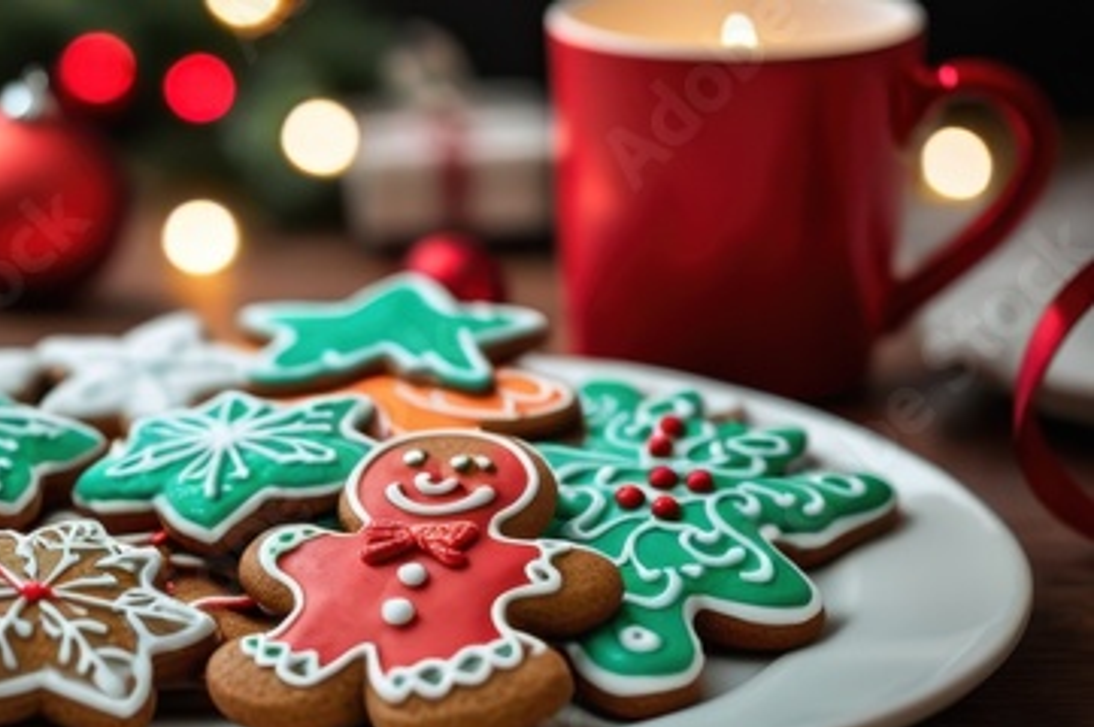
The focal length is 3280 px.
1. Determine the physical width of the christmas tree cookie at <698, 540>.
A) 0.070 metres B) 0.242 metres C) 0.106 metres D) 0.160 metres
A
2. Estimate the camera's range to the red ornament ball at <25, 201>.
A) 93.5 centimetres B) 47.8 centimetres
A
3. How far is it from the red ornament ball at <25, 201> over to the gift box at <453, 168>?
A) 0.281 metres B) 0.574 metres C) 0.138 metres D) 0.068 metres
C
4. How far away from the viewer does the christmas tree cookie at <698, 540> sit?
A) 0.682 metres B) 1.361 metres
A
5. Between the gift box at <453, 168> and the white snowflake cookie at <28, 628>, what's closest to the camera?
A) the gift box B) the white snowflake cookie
B
